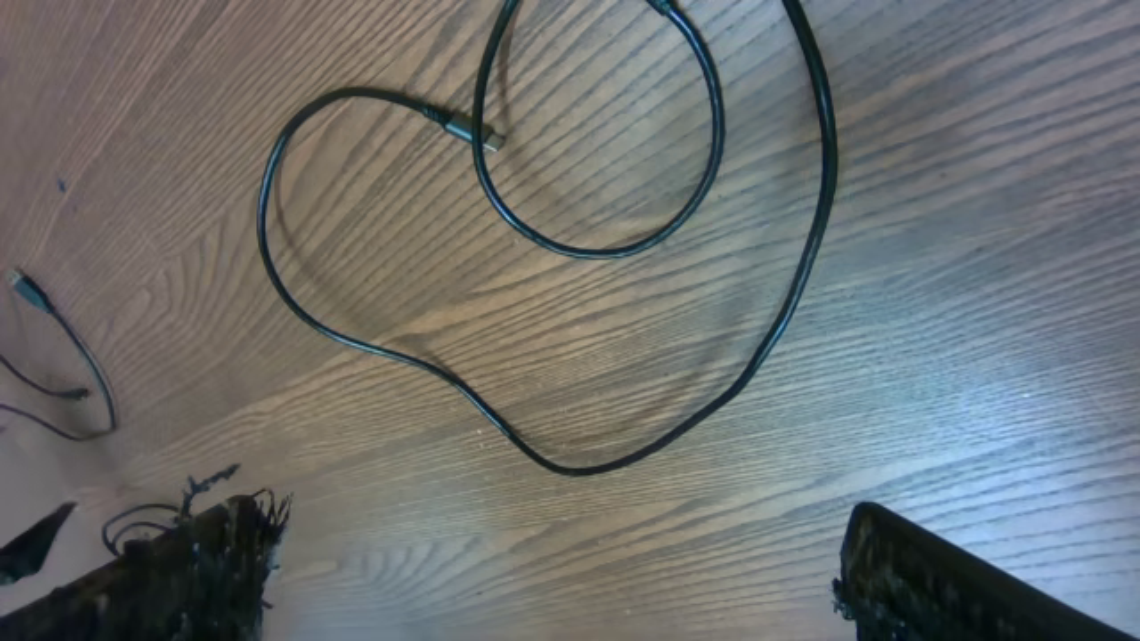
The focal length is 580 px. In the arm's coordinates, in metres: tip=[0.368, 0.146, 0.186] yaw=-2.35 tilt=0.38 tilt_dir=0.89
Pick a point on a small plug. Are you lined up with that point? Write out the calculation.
Small plug: pixel (456, 127)
Where the gripper would land: (730, 214)
Error right in the picture ≈ -0.137 m
Error up in the picture ≈ 0.031 m
Picture right, in the arm's axes = (cos(yaw), sin(yaw)) = (cos(-2.35), sin(-2.35)) = (-0.703, -0.711)
Picture up, in the arm's axes = (-sin(yaw), cos(yaw)) = (0.711, -0.703)
Move = error right × picture right + error up × picture up = -0.137 × (-0.703, -0.711) + 0.031 × (0.711, -0.703) = (0.118, 0.076) m
Target = tip + move = (0.368, 0.146) + (0.118, 0.076) = (0.486, 0.222) m
Length of the move = √(0.118² + 0.076²) = 0.140 m
Lined up (within 0.02 m)? 0.140 ≥ 0.02, so no
